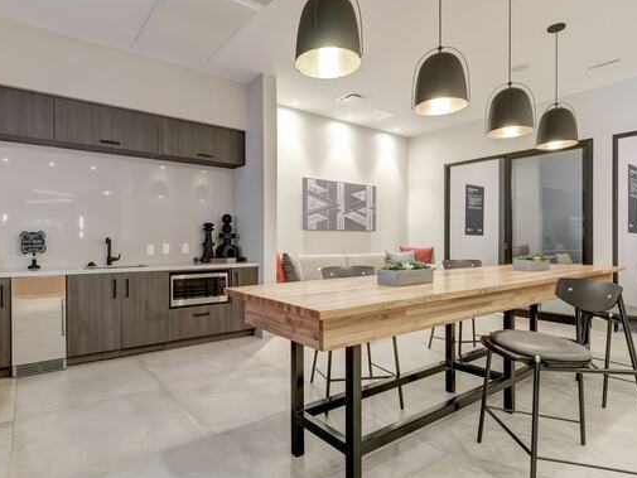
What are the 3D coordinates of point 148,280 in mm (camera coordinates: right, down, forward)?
(-1744, 421, 3795)

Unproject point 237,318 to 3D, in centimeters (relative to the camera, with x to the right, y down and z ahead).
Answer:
(-96, 93, 444)

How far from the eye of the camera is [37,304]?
10.5ft

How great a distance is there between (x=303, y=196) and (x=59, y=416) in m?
4.09

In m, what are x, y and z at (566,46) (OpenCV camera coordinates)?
(2.56, -2.01, 4.05)

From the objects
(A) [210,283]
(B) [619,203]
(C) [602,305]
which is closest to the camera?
(C) [602,305]

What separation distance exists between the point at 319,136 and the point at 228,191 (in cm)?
186

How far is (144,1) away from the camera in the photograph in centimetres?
309

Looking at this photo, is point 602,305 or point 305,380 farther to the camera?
point 305,380

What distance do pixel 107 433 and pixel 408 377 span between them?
1898 millimetres

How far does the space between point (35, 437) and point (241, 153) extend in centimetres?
350

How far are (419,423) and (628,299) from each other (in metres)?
5.07

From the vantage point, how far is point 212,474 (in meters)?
1.91

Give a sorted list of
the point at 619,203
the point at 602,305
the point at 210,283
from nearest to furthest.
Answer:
the point at 602,305 < the point at 210,283 < the point at 619,203

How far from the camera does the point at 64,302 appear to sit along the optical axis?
131 inches

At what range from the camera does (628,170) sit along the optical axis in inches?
215

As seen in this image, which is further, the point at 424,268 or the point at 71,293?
the point at 71,293

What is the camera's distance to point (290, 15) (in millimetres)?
3339

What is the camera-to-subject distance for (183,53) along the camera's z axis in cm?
397

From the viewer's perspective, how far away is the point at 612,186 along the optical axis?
17.0ft

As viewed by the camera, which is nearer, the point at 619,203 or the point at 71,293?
the point at 71,293

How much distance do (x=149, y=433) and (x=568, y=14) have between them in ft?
15.3

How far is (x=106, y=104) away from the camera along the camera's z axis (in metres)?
3.77
